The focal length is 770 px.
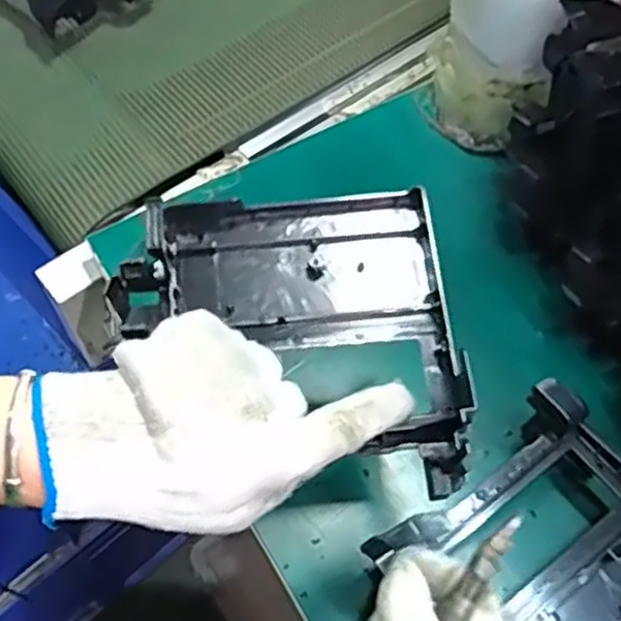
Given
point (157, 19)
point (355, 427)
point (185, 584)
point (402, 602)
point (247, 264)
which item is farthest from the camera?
point (185, 584)

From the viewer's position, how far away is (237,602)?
114.3 centimetres

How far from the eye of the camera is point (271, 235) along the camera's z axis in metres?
0.445

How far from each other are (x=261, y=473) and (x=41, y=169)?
0.466 metres

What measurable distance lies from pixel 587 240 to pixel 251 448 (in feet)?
1.070

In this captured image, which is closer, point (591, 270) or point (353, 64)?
point (591, 270)

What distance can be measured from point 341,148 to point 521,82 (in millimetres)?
152

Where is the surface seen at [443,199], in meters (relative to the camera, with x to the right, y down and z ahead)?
(0.106, -0.088, 0.629)

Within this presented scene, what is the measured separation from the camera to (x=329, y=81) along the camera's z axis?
746 millimetres

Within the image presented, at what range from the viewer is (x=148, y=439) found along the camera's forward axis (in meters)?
0.333

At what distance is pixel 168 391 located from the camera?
33.7 centimetres

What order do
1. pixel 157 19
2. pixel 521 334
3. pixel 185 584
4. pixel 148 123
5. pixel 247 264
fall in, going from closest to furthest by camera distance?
pixel 247 264 < pixel 521 334 < pixel 148 123 < pixel 157 19 < pixel 185 584

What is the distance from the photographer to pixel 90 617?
121.8 cm

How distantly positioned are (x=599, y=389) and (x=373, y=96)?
34.4 centimetres

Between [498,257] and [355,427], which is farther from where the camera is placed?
[498,257]

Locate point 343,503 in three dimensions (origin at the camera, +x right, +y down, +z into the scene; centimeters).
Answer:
(2.2, 13.3, 52.8)

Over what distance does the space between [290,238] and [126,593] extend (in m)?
1.008

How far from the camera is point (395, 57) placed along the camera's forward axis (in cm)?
75.7

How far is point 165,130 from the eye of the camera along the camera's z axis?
2.347 feet

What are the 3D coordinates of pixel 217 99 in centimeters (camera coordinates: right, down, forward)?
(-8.8, -19.9, 72.9)

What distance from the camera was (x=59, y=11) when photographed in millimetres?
718

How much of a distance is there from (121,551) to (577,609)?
2.633ft

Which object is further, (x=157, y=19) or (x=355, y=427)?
(x=157, y=19)
